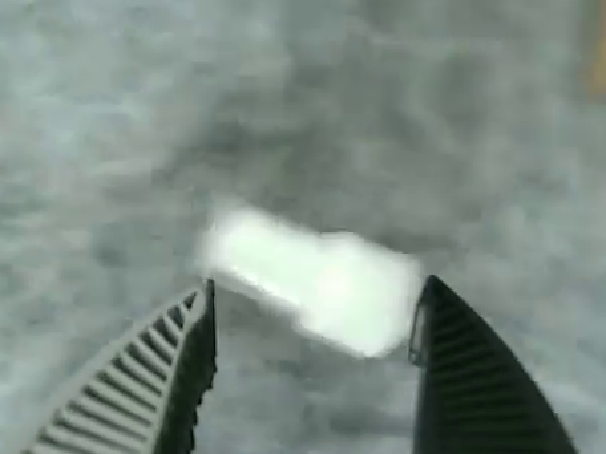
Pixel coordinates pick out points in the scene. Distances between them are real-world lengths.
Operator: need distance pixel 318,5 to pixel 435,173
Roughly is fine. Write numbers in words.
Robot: Fifty-four millimetres.
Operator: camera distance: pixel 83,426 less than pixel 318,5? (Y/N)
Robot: Y.
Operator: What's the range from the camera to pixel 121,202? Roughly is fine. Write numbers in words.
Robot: One hundred fifty-two millimetres.
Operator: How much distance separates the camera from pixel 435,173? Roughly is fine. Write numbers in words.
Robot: One hundred sixty-four millimetres.
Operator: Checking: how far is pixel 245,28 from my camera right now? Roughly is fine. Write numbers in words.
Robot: One hundred fifty-two millimetres.
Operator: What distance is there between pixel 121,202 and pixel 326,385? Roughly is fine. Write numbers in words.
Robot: Seventy-one millimetres.
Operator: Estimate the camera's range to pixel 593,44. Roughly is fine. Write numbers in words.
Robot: One hundred sixty-two millimetres.
